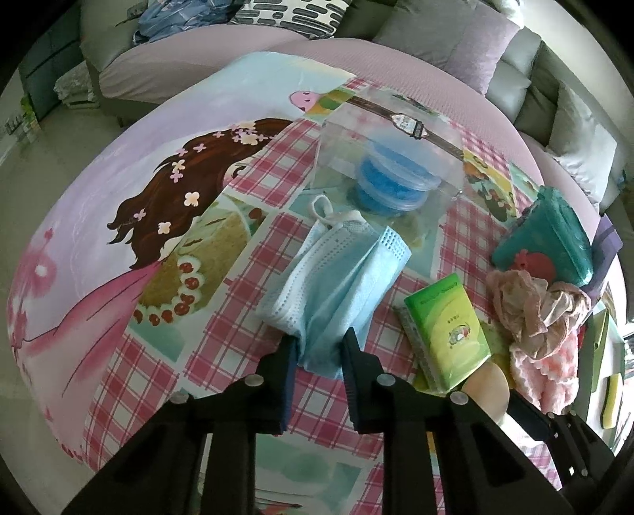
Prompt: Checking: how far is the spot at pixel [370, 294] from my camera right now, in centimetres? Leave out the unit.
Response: 12.2

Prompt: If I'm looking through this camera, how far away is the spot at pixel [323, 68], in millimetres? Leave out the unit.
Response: 295

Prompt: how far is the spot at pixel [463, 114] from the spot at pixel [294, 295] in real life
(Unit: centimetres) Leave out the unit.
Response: 50.4

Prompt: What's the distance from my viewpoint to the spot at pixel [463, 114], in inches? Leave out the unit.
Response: 13.6

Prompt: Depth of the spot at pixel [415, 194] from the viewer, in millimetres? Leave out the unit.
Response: 145

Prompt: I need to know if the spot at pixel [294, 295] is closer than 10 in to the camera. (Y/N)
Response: Y

